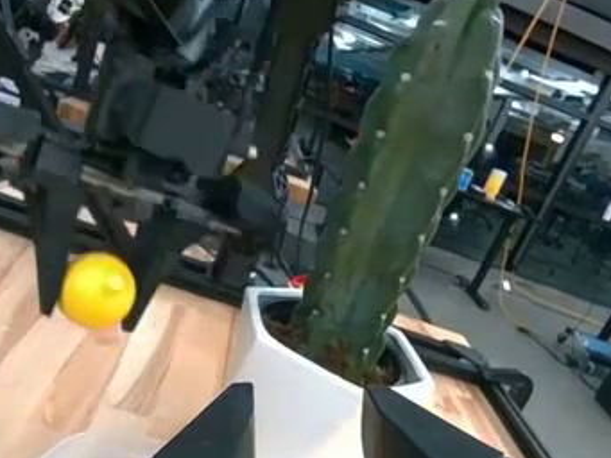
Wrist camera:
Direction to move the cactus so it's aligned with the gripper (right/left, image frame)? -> left
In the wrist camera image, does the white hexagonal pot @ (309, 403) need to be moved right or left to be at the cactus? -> right
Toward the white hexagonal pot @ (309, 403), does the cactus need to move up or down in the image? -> down
